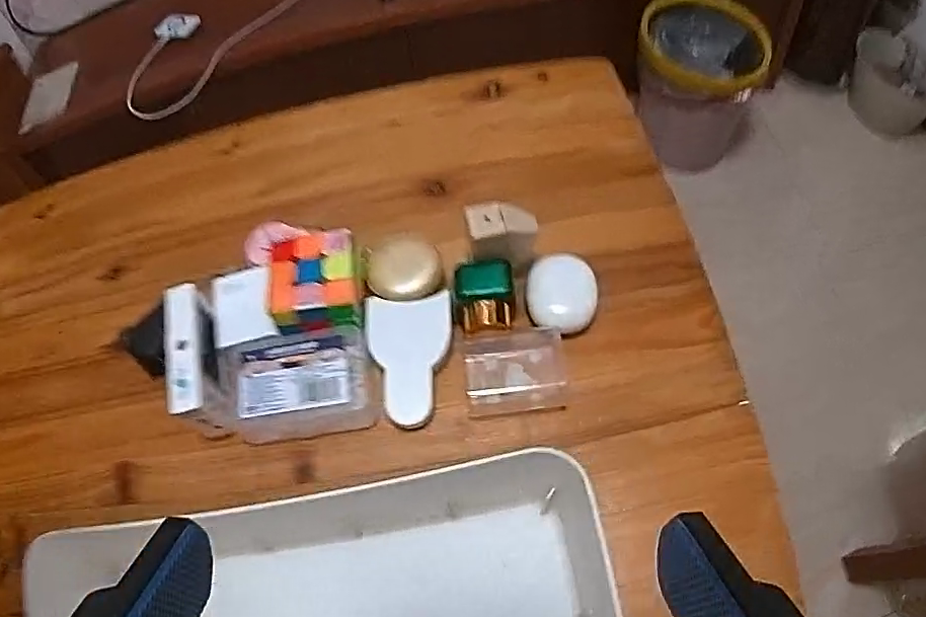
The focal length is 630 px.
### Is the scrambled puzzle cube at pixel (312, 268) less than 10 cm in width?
yes

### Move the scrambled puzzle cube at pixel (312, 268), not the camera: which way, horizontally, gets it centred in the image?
right

